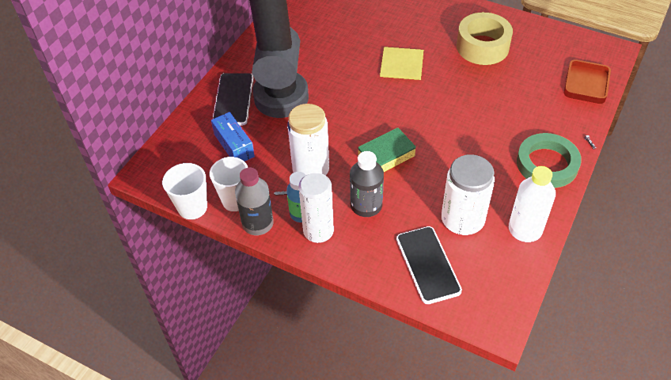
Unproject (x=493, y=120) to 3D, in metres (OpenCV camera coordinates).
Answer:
(0.310, -0.136, 1.436)

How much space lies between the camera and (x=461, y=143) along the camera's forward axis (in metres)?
1.401

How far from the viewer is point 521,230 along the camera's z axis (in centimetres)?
124.1

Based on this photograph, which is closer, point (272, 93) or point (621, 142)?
point (272, 93)

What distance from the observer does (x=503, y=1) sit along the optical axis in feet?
10.172

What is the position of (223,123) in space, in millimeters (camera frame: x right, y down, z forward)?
(-213, -126, 1391)

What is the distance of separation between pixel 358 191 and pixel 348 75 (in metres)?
0.368

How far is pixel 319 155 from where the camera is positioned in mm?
1296

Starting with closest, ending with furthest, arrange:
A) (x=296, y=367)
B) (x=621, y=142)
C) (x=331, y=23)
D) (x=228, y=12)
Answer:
(x=228, y=12), (x=331, y=23), (x=296, y=367), (x=621, y=142)

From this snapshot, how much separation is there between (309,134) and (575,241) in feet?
4.552

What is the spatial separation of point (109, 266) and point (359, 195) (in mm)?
1339

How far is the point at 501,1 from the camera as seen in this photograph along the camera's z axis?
3101mm

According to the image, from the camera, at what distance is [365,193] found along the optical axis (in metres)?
1.246

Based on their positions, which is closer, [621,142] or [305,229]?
[305,229]

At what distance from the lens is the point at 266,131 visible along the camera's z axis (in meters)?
1.434

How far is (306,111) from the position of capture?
1.266 m

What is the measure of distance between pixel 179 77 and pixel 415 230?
0.566m
